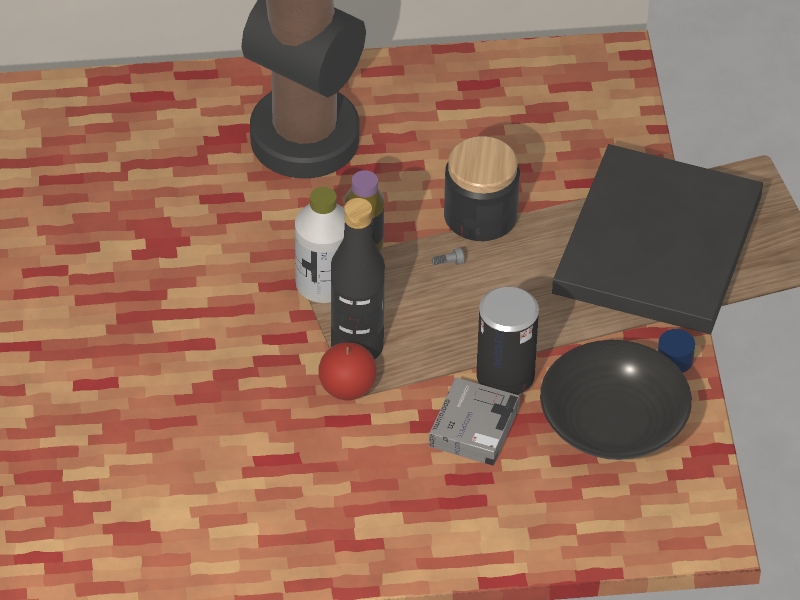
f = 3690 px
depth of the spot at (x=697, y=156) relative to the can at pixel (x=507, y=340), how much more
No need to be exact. 1.2 metres
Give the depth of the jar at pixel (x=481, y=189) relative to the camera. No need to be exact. 4.2 metres
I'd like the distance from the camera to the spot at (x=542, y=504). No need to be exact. 4.1 metres
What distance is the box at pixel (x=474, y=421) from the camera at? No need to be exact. 4.1 metres
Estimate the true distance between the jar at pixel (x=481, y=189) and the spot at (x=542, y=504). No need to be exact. 0.4 metres
